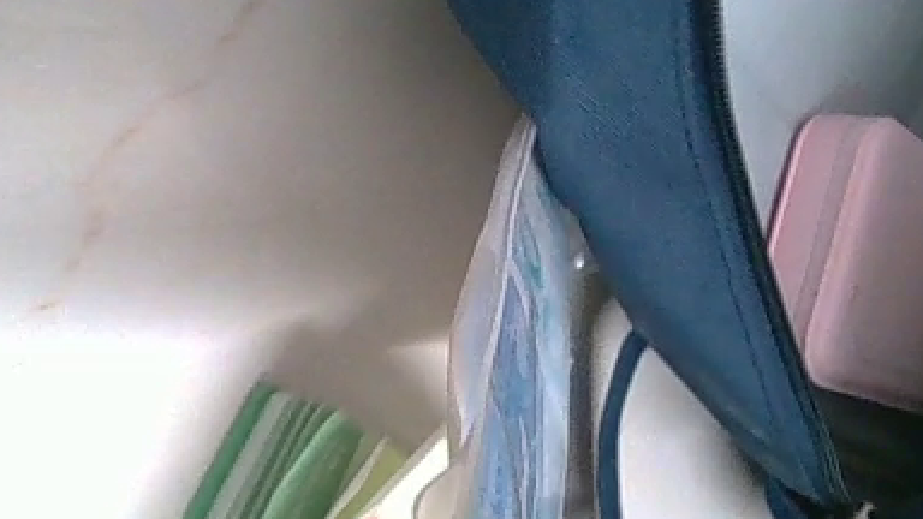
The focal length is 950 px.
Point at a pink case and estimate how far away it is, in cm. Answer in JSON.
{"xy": [878, 217], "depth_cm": 27.3}
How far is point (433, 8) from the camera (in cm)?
25.1
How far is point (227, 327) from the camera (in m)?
0.21
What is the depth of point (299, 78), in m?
0.23
